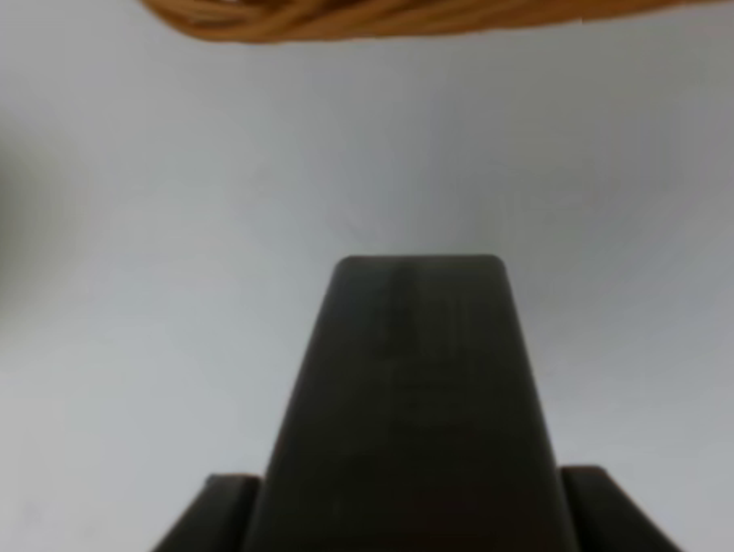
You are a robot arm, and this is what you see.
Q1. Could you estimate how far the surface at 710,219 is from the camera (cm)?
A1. Approximately 22.6 cm.

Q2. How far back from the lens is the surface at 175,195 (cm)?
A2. Close to 23.8 cm.

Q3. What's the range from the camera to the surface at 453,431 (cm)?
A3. Around 10.7 cm.

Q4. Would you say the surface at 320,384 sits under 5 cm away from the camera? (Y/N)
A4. N

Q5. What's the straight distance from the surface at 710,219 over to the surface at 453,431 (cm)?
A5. I get 14.1 cm.

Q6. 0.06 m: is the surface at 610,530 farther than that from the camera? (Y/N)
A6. Y

